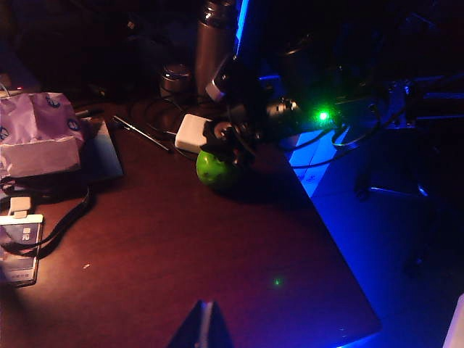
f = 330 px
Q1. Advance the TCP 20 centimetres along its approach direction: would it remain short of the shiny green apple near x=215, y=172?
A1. yes

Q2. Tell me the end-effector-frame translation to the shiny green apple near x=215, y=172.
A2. left by 3.1 centimetres, then down by 17.5 centimetres, then forward by 40.3 centimetres

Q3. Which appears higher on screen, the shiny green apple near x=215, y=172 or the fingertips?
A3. the shiny green apple near x=215, y=172

